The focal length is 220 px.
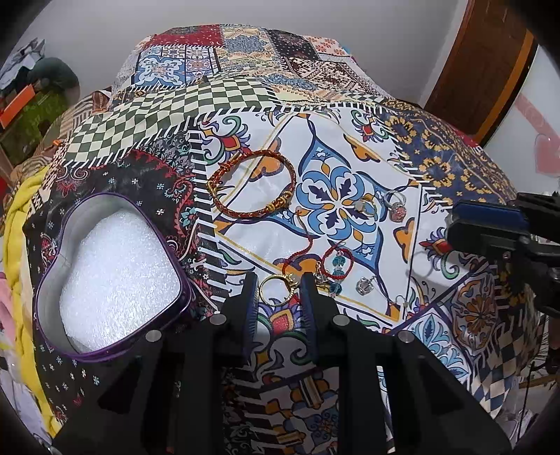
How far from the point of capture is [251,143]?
0.164 m

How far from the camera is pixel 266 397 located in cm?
8.5

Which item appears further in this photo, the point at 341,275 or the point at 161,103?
the point at 161,103

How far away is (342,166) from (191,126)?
0.137m

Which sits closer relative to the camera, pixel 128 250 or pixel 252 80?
pixel 128 250

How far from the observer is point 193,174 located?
15.8 cm

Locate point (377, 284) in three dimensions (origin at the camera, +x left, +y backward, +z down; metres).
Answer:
(-0.065, -0.131, 0.040)

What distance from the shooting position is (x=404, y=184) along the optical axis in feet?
0.598

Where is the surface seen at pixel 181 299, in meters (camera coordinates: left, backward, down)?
(0.044, -0.083, 0.032)

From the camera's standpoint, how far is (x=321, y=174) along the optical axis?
0.558 feet

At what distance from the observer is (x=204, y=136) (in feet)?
0.536

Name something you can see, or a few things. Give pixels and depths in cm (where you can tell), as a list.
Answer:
- purple heart-shaped tin (119, 280): 8.9 cm
- patchwork bedspread (350, 168): 17.8 cm
- red-and-gold woven bangle (252, 186)
- small silver crown charm (364, 285): 13.0 cm
- thin gold ring (276, 289)

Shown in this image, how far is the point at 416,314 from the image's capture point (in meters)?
0.120

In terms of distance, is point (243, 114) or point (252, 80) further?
point (252, 80)

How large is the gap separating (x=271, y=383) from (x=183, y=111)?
22.8 centimetres

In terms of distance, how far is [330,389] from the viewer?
9.1 centimetres

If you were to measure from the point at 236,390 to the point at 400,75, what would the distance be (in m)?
2.256

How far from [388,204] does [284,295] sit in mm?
119
